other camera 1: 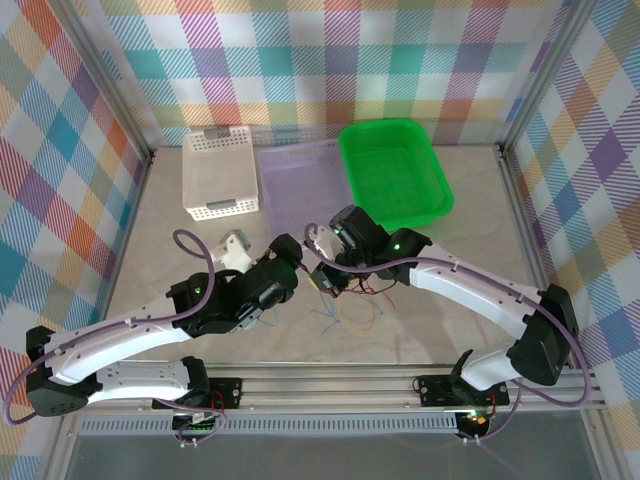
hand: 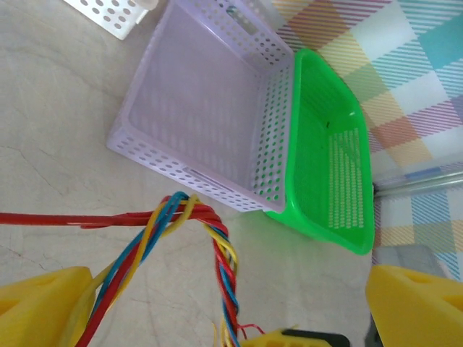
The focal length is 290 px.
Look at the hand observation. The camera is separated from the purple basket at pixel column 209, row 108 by 18.6 inches.
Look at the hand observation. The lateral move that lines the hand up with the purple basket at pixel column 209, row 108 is 1.2 inches to the left.
